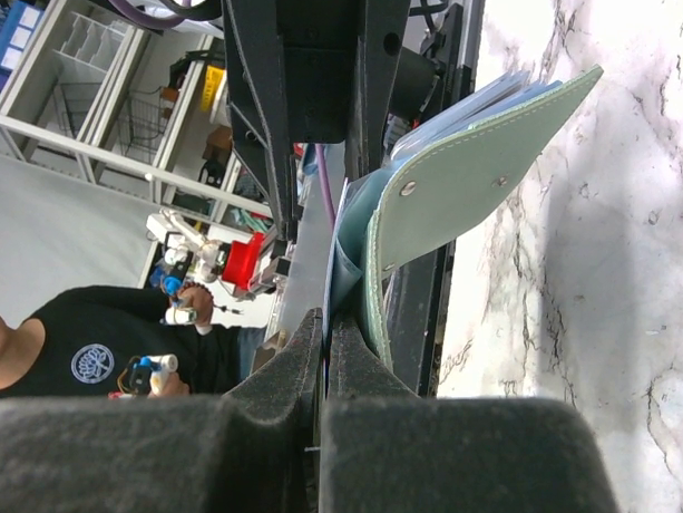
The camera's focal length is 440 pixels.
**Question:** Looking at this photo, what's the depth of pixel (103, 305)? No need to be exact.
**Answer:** 43 in

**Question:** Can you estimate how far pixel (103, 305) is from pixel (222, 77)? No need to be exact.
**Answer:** 58 in

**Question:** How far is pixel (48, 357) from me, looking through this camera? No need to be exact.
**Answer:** 38 in

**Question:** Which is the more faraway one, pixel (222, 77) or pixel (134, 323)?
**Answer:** Pixel (222, 77)

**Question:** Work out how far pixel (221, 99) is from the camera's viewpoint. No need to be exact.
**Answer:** 87 in

